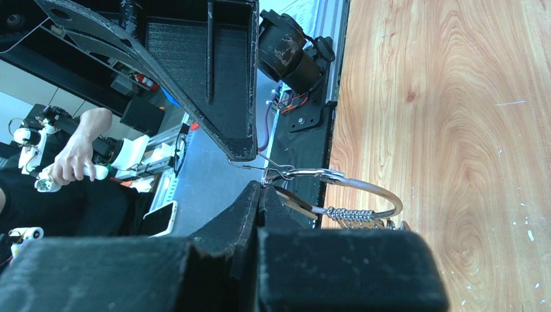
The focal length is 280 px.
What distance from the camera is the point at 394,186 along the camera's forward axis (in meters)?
0.33

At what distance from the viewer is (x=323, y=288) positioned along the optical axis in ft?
0.10

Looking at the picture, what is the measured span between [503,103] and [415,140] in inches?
3.56

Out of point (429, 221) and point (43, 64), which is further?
point (43, 64)

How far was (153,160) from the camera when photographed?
0.91 m

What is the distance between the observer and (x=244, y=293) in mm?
70

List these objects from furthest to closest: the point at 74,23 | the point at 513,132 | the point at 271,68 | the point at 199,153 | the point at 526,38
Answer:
the point at 199,153, the point at 271,68, the point at 526,38, the point at 513,132, the point at 74,23

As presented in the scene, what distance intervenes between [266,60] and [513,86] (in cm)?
29.9

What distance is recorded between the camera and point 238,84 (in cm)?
14.7

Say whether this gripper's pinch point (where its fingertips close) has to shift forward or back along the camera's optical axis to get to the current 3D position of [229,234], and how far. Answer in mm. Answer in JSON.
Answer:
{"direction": "back", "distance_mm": 70}

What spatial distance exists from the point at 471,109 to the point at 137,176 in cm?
98.7

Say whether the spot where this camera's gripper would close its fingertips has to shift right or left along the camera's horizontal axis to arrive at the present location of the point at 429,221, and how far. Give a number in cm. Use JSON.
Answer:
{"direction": "right", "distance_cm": 16.8}

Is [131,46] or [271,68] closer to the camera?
[131,46]

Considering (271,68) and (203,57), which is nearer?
(203,57)

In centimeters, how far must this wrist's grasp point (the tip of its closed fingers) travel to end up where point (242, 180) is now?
40.0

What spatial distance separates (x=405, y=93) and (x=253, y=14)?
0.978 ft

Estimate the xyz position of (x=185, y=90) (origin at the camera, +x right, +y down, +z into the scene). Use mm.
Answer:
(-44, -33, 141)

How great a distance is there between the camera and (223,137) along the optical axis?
0.14 meters

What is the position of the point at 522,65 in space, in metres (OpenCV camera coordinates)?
(0.260, -0.093, 0.288)

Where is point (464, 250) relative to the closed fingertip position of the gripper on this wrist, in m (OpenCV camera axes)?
(0.183, 0.071, 0.106)

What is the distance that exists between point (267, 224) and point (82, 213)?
1045mm

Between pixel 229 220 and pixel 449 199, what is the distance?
27.3 centimetres

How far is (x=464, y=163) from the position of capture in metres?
0.29

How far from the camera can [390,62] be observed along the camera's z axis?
414mm

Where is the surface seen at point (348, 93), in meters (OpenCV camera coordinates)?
(0.122, -0.097, 0.446)

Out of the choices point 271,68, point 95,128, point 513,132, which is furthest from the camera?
point 95,128

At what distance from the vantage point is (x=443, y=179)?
0.964 ft
